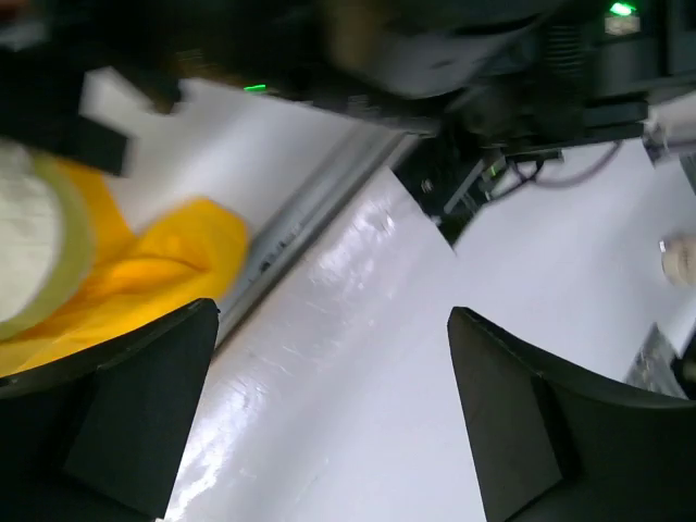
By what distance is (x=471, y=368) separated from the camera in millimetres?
121

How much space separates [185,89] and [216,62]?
5.2 centimetres

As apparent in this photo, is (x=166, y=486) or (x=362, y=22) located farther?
(x=166, y=486)

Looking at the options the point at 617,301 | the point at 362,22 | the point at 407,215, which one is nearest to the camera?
the point at 362,22

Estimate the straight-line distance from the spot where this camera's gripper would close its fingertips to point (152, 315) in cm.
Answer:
20.1

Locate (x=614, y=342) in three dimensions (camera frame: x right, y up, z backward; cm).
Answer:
(39.5, -11.6, -61.3)

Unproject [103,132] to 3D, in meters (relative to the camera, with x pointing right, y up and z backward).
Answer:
(-0.093, 0.050, -0.163)

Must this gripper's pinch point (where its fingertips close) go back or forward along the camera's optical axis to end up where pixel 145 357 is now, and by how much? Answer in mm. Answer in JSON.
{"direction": "back", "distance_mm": 50}

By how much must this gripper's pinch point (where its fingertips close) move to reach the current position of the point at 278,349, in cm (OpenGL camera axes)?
(-5.2, -6.0, -22.4)

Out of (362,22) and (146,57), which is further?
(146,57)

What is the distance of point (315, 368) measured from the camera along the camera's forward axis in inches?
15.41

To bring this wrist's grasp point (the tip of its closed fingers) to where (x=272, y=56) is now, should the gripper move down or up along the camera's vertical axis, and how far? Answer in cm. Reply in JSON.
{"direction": "up", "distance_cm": 7.7}

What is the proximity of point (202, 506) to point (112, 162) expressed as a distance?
30.1cm

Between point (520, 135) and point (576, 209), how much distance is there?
465 millimetres

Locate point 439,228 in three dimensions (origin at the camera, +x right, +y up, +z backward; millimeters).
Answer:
(99, 36, -445)

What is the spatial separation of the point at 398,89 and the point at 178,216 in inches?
10.67

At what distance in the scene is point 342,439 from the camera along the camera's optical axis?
410mm

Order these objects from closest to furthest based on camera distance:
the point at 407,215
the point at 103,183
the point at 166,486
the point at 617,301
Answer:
the point at 166,486
the point at 103,183
the point at 407,215
the point at 617,301

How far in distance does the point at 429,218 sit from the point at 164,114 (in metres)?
0.310

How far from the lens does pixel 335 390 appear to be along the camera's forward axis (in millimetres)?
403

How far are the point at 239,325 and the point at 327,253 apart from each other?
10.0cm

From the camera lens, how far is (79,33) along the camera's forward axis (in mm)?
110

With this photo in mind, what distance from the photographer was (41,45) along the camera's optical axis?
0.110 m

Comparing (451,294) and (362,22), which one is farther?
(451,294)

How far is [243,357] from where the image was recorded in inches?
14.16

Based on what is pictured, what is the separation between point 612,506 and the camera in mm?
62

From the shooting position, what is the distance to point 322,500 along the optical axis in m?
0.405
